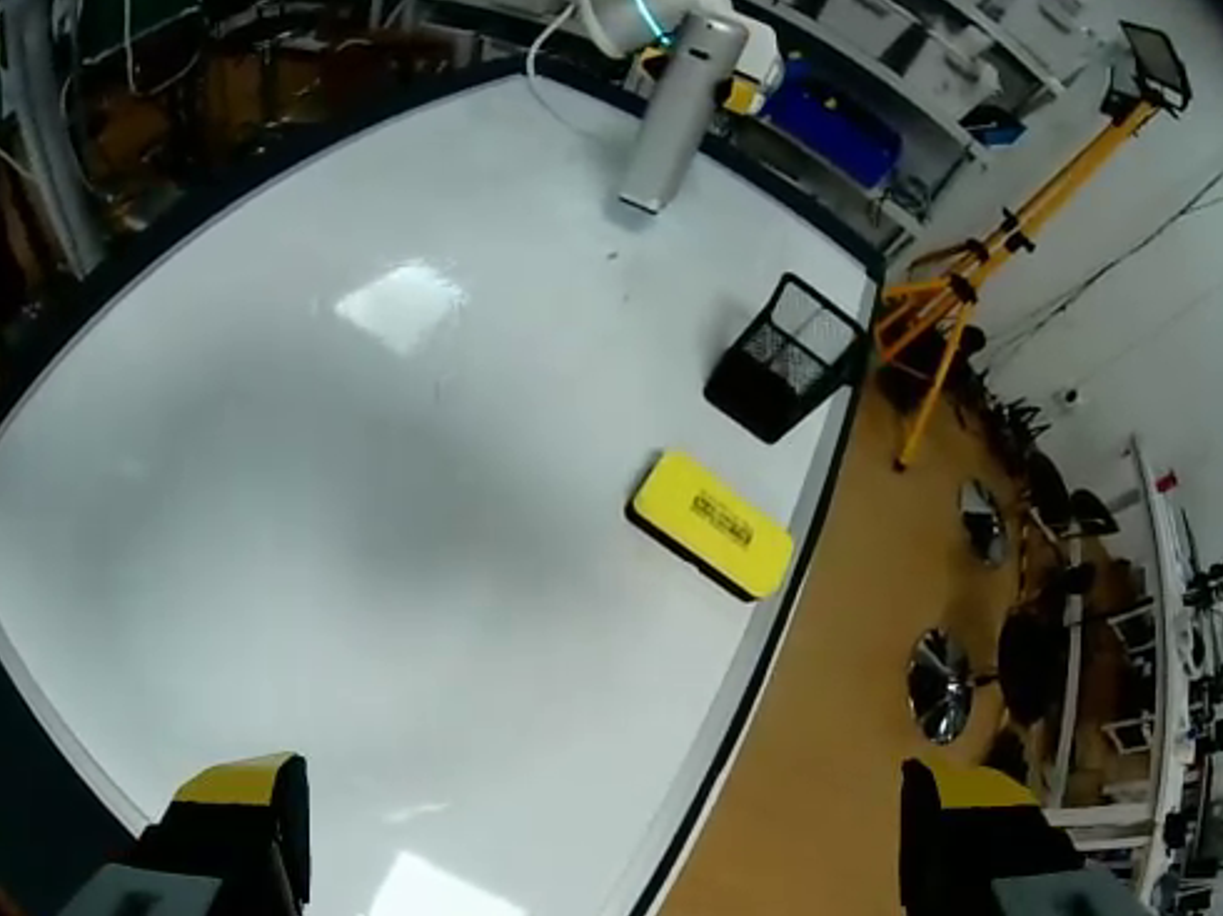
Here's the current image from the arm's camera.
Operator: Tell me the distance from the viewpoint to the yellow eraser. (Unit: millimeters)
Robot: 326 millimetres or so.
Operator: Report the longest visible dimension of the yellow eraser. (Unit: millimeters)
Robot: close to 111 millimetres
